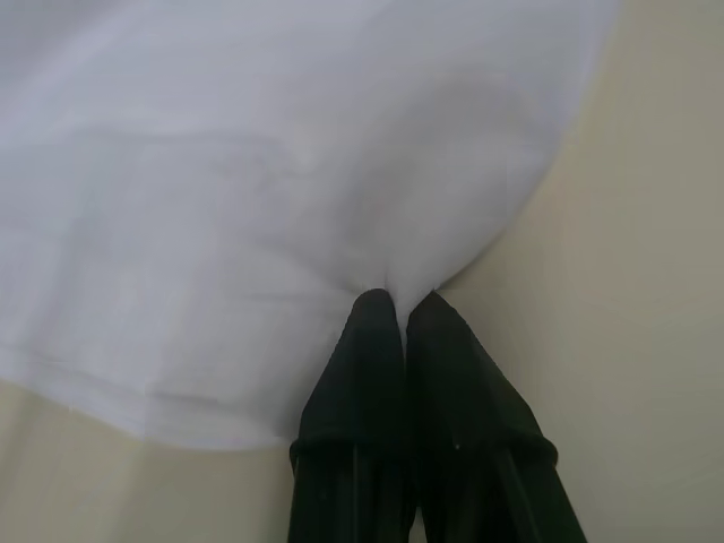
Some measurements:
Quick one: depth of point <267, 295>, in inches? 4.0
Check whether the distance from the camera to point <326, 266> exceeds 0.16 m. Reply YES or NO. NO
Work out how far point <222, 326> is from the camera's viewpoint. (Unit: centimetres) 10.2
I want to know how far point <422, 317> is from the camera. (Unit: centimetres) 7.7
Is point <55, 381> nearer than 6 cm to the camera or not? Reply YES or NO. NO
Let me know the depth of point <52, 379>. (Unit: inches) 4.3
